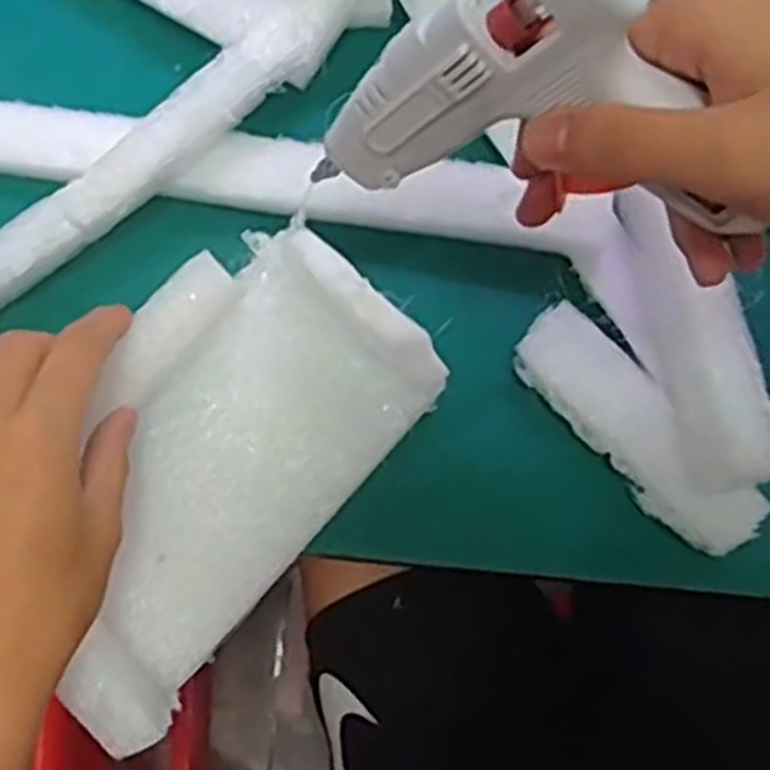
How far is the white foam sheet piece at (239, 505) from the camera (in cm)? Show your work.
Edges: (388, 298), (59, 699)
Actual span ≈ 20.8 cm
Apparent span = √((388 - 59)² + (699 - 298)²) = 519 px
Focal length ≈ 980 px
Distance from the camera = focal length · actual span / apparent span = 980 · 20.8 / 519 = 39.3 cm
